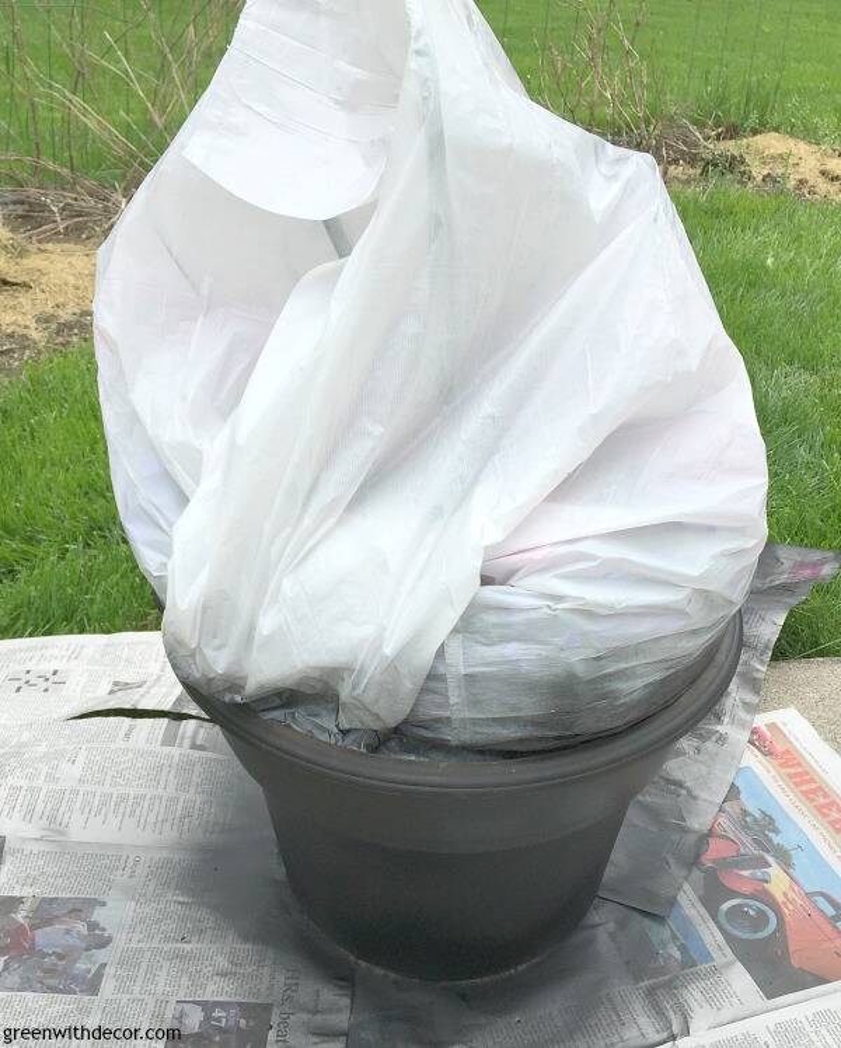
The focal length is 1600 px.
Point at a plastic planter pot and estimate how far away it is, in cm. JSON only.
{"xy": [456, 835], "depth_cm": 99.4}
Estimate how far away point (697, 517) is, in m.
0.986
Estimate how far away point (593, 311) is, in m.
0.993
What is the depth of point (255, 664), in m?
0.964
